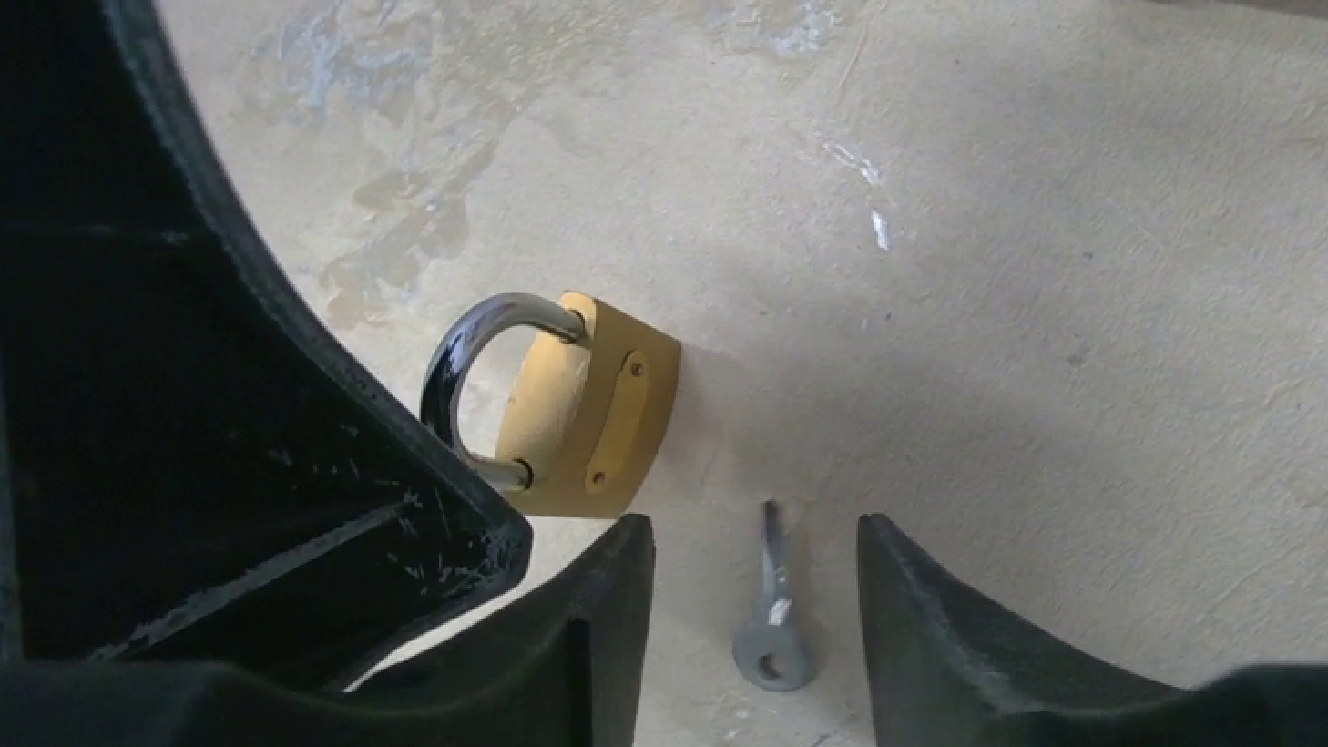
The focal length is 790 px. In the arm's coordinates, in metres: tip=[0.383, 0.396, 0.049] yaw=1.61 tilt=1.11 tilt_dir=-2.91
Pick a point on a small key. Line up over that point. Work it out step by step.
Small key: at (773, 656)
Where the gripper would land: (810, 541)
Error right in the image ≈ -0.010 m
Error up in the image ≈ -0.027 m
Image right, in the arm's axes = (cos(yaw), sin(yaw)) = (cos(1.61), sin(1.61)) = (-0.039, 0.999)
Image up, in the arm's axes = (-sin(yaw), cos(yaw)) = (-0.999, -0.039)
Move = error right × image right + error up × image up = -0.010 × (-0.039, 0.999) + (-0.027) × (-0.999, -0.039) = (0.027, -0.009) m
Target = tip + move = (0.383, 0.396) + (0.027, -0.009) = (0.410, 0.387) m
Distance to move = √(0.027² + (-0.009)²) = 0.028 m
Already lined up (within 0.02 m)? 0.028 ≥ 0.02, so no
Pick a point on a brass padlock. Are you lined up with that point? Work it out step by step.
Brass padlock: at (591, 401)
Where the gripper would land: (810, 541)
Error right in the image ≈ -0.038 m
Error up in the image ≈ 0.028 m
Image right, in the arm's axes = (cos(yaw), sin(yaw)) = (cos(1.61), sin(1.61)) = (-0.039, 0.999)
Image up, in the arm's axes = (-sin(yaw), cos(yaw)) = (-0.999, -0.039)
Move = error right × image right + error up × image up = -0.038 × (-0.039, 0.999) + 0.028 × (-0.999, -0.039) = (-0.026, -0.039) m
Target = tip + move = (0.383, 0.396) + (-0.026, -0.039) = (0.357, 0.357) m
Distance to move = √((-0.026)² + (-0.039)²) = 0.047 m
Lined up (within 0.02 m)? 0.047 ≥ 0.02, so no
